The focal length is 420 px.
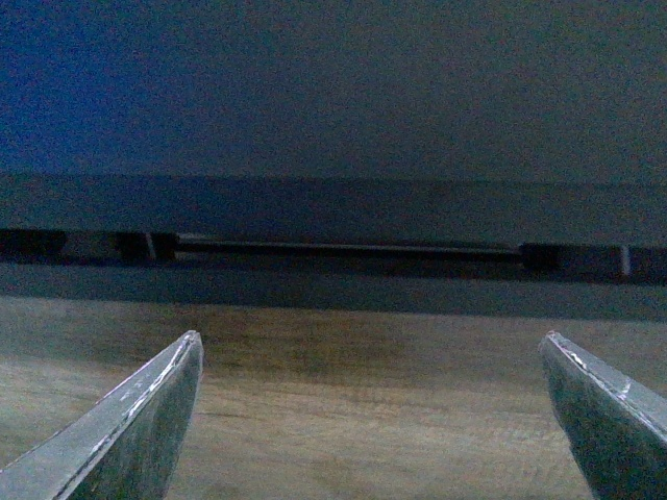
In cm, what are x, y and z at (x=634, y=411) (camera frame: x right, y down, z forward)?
(5.3, 2.8, 7.3)

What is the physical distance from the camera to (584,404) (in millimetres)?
85

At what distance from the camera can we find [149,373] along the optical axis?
82 millimetres

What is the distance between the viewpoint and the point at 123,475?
70mm

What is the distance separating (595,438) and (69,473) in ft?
0.308

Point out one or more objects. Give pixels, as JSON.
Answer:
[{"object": "wood panel", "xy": [344, 417]}]

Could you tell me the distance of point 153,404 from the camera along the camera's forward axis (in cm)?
7.8

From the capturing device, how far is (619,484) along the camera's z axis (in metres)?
0.077

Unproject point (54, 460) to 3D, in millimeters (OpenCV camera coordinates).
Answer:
(-42, 31, 62)

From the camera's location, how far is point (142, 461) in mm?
76

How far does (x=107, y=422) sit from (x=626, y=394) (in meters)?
0.093

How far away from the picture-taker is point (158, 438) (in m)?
0.081

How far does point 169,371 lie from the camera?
84mm
